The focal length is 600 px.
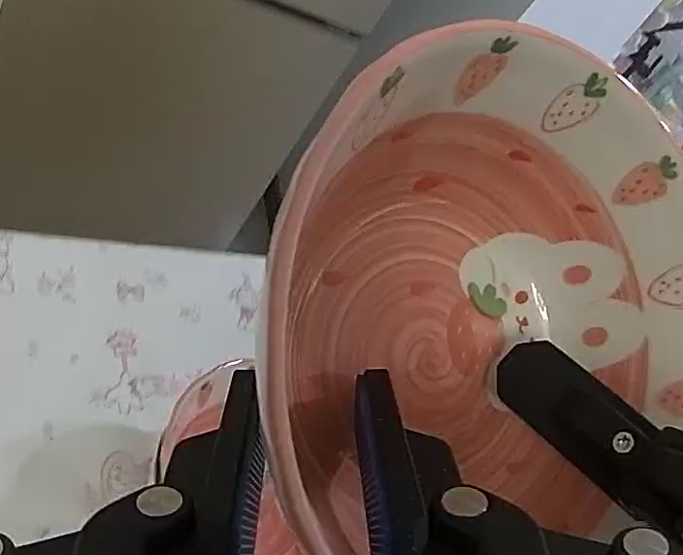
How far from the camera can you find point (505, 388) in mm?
141

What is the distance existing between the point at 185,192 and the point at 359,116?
954 millimetres

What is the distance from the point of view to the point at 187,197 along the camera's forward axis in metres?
1.017

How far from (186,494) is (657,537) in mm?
67

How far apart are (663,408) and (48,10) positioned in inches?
32.47

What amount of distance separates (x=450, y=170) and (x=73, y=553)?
0.358 feet

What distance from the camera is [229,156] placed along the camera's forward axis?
96.1 centimetres

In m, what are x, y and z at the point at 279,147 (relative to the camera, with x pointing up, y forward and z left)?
(0.213, 0.965, 0.101)

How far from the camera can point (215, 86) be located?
0.841 meters

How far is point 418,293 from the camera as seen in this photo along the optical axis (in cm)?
14.4

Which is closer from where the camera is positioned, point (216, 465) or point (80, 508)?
point (216, 465)

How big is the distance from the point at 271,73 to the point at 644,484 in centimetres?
82.8

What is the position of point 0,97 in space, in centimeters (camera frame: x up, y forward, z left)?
(26.7, 77.2, 51.9)

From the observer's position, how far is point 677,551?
0.066 m

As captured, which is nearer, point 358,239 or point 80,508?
point 358,239

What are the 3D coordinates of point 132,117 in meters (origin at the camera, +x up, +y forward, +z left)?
(0.243, 0.855, 0.321)

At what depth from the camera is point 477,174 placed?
5.37 inches

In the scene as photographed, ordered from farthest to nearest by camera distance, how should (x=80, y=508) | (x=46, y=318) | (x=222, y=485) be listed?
1. (x=46, y=318)
2. (x=80, y=508)
3. (x=222, y=485)

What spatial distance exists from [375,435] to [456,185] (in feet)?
0.214

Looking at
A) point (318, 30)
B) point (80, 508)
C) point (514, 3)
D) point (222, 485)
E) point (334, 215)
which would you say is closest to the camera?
point (222, 485)

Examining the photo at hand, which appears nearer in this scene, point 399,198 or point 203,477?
point 203,477

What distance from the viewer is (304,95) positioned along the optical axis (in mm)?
887

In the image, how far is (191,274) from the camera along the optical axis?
389 millimetres
